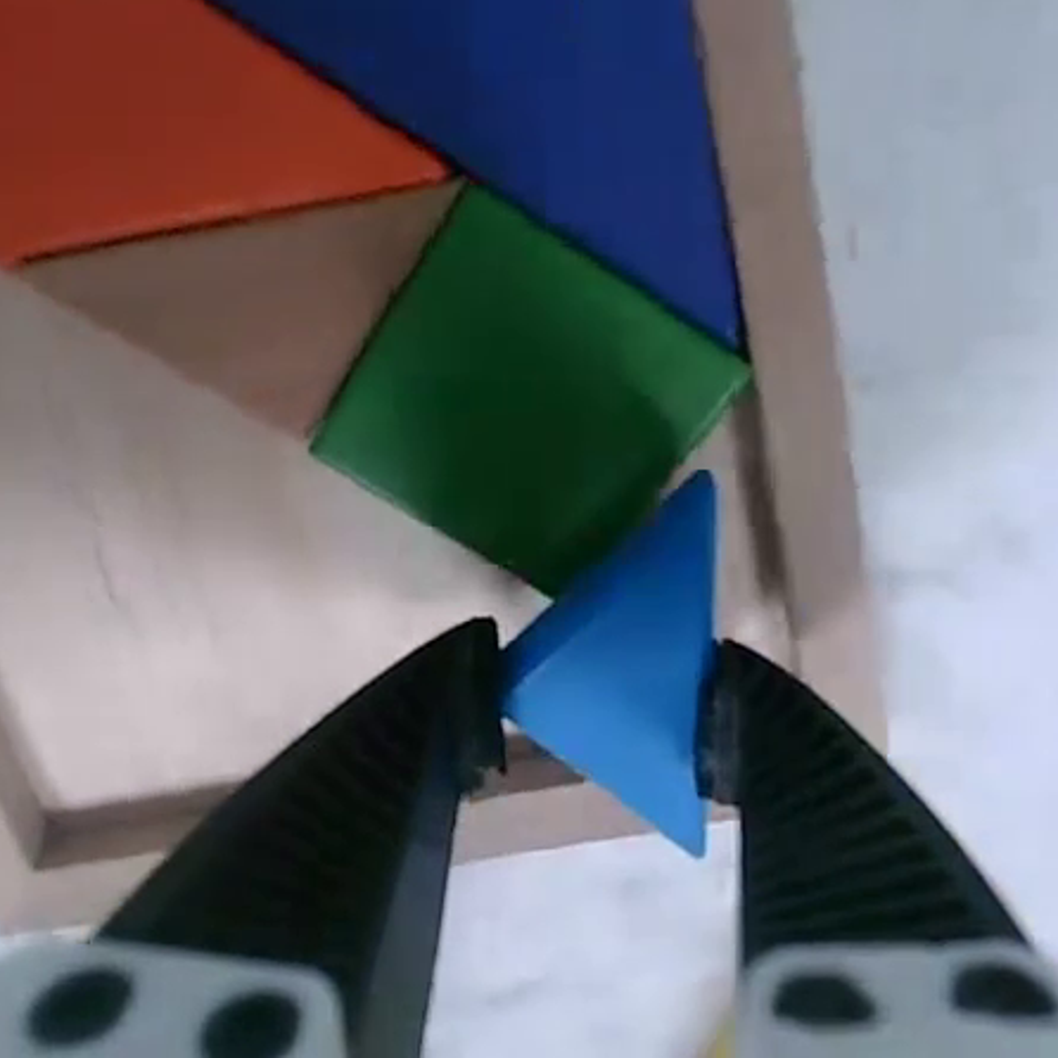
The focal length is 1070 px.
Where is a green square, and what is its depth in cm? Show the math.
Position in the image: (523, 404)
Edges: (446, 531), (612, 274)
Apparent span = sqrt((612 - 446)^2 + (531 - 274)^2) = 306 px
Actual span ≈ 4.0 cm
Depth = focal length * actual span / apparent span = 1070 * 4.0 / 306 = 14.0 cm
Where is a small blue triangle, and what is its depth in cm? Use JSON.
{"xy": [613, 665], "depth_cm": 11.7}
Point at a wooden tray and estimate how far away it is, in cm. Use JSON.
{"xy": [100, 584], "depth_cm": 14.2}
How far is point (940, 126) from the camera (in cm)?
13.8
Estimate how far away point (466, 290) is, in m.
0.129
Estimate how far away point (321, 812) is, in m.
0.094
